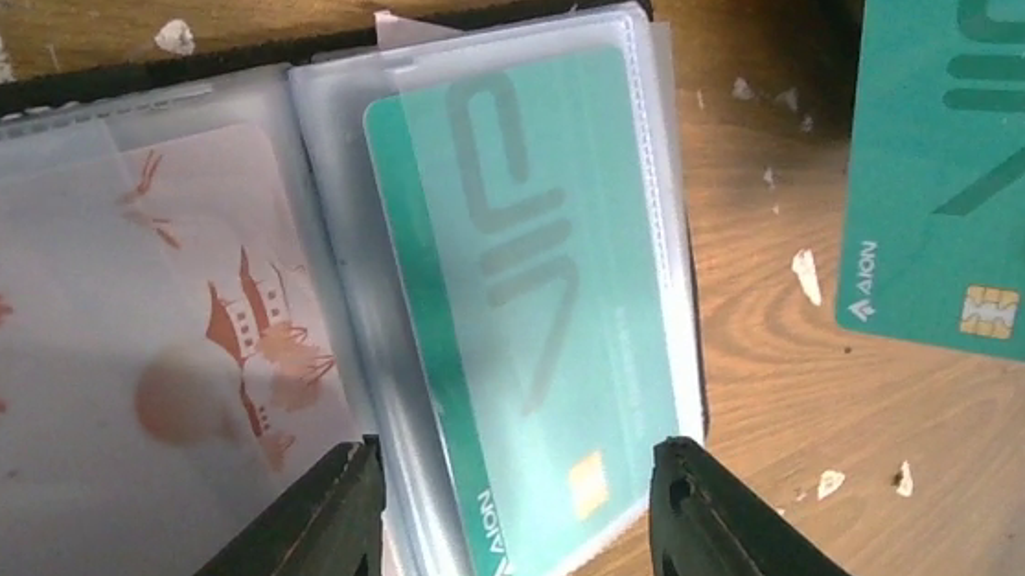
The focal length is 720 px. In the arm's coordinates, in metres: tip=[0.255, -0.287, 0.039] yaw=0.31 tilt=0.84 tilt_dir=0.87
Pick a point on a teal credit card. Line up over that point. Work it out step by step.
Teal credit card: pixel (978, 129)
Where the gripper would land: (433, 454)
Error right in the image ≈ 0.078 m
Error up in the image ≈ 0.049 m
Image right, in the arm's axes = (cos(yaw), sin(yaw)) = (cos(0.31), sin(0.31)) = (0.952, 0.305)
Image up, in the arm's axes = (-sin(yaw), cos(yaw)) = (-0.305, 0.952)
Move = error right · image right + error up · image up = 0.078 · (0.952, 0.305) + 0.049 · (-0.305, 0.952) = (0.059, 0.070) m
New position = tip + move = (0.255, -0.287) + (0.059, 0.070) = (0.314, -0.217) m
Length of the move = √(0.059² + 0.070²) = 0.092 m
Lined up already (within 0.02 m)? 0.092 ≥ 0.02, so no
